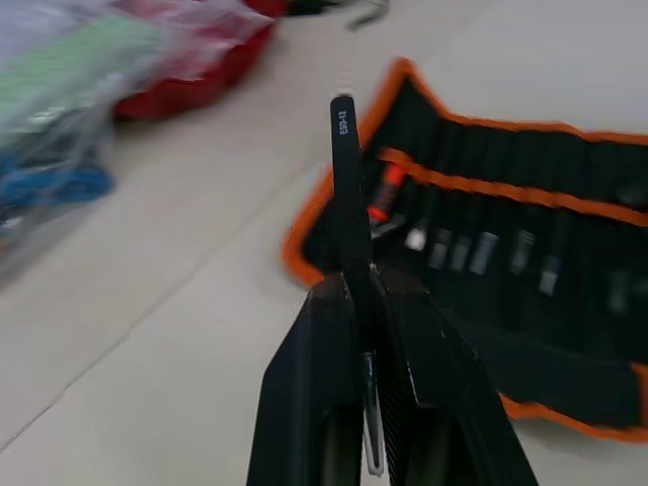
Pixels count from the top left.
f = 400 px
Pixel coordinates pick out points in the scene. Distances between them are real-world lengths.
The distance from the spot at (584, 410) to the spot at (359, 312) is 13.1 centimetres.
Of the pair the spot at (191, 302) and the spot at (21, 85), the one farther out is the spot at (21, 85).
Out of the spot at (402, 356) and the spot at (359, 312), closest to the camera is the spot at (402, 356).
